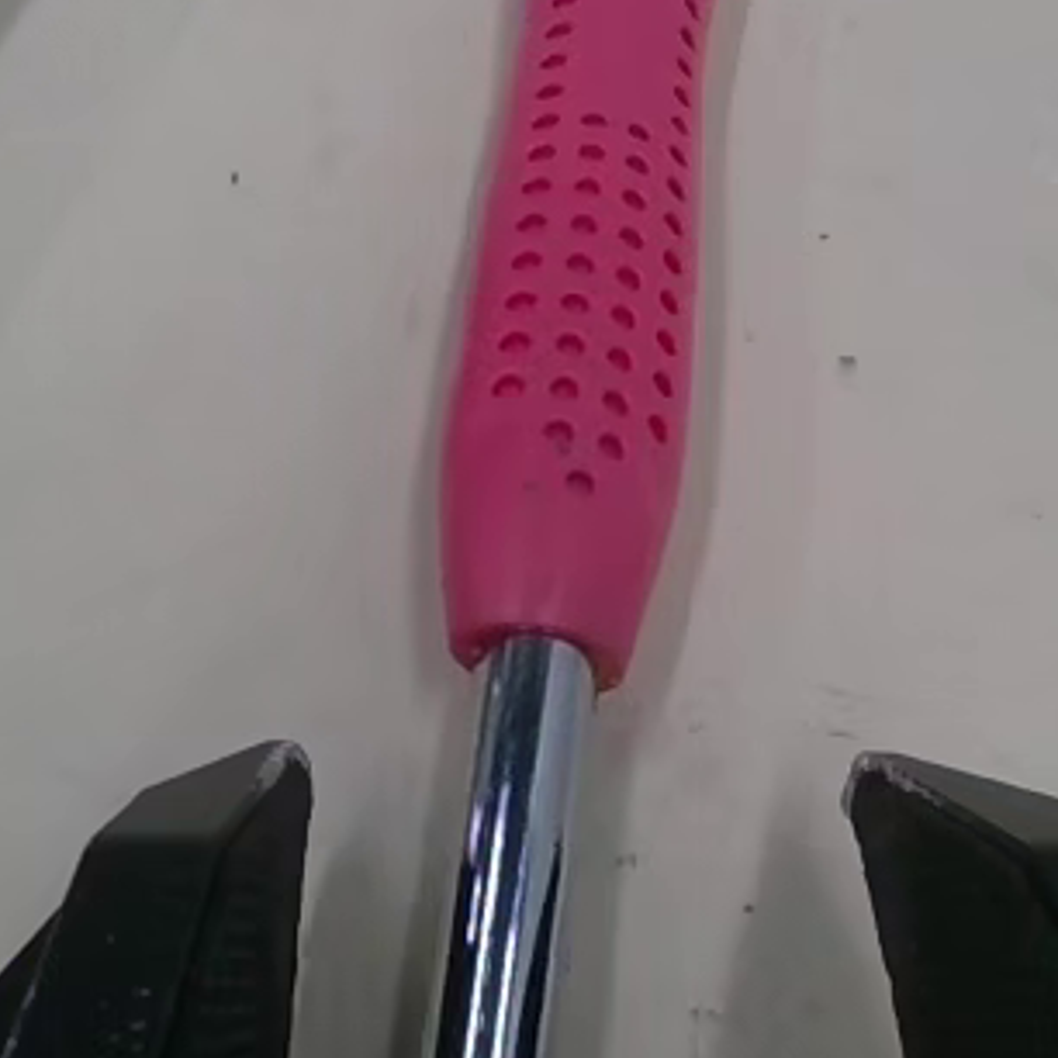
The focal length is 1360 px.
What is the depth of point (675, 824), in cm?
11.3
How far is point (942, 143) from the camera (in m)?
0.155
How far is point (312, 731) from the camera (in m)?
0.116
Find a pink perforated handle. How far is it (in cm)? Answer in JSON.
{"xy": [572, 388], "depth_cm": 11.8}
